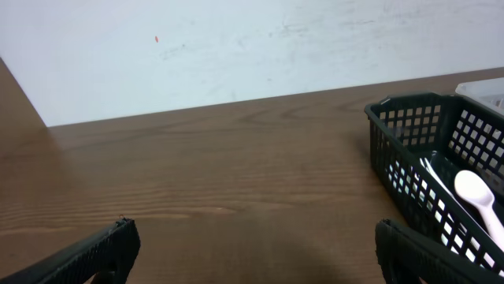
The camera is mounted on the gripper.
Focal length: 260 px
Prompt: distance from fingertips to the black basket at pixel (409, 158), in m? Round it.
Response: 0.20

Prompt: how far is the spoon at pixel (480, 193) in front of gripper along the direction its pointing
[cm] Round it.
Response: 16

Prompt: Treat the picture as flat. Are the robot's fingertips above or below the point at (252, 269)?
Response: above

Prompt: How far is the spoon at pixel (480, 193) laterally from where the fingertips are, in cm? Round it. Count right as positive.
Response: +25

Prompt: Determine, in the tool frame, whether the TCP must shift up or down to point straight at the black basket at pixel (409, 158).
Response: down

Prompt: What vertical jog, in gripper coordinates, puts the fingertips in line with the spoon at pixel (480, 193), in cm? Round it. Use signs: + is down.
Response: +10

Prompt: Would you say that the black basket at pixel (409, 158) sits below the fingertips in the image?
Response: no

